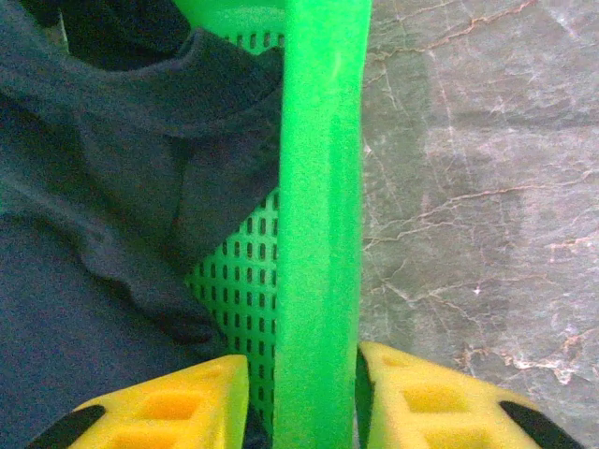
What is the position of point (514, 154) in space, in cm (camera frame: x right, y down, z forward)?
(7.9, -2.6, 13.2)

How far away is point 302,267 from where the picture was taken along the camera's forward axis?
0.226 feet

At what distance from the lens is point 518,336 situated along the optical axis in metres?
0.138

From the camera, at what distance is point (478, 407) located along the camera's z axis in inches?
2.39

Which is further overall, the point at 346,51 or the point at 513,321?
the point at 513,321

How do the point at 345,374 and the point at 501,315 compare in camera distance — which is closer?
the point at 345,374

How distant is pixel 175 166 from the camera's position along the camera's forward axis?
157mm

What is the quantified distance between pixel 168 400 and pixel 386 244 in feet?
0.348

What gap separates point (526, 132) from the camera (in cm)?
13.0

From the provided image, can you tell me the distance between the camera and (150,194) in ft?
0.513

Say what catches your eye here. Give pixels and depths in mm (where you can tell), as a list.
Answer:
- green mesh basket (318,187)
- dark navy t-shirt (103,187): 151 mm

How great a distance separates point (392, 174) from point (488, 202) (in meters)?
0.037

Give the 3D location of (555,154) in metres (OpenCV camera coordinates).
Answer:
(0.091, -0.025, 0.127)

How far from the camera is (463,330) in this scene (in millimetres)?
145

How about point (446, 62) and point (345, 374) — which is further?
point (446, 62)

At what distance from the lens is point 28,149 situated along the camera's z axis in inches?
5.26

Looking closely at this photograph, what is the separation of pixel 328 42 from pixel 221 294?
0.123 meters

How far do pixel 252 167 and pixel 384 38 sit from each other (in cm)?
7.3
